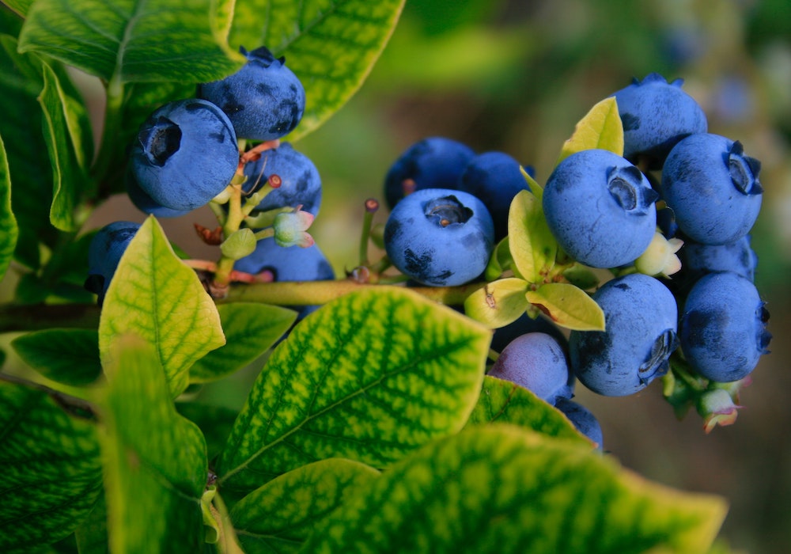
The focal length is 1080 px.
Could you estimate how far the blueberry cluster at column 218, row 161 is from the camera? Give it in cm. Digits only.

14.4

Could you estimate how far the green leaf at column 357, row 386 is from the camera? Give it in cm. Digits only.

13.5

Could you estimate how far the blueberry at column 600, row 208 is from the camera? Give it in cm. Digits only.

14.2

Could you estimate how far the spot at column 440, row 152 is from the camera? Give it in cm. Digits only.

18.5

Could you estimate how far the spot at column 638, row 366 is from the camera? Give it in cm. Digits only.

14.8

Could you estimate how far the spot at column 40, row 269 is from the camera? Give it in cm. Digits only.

18.7

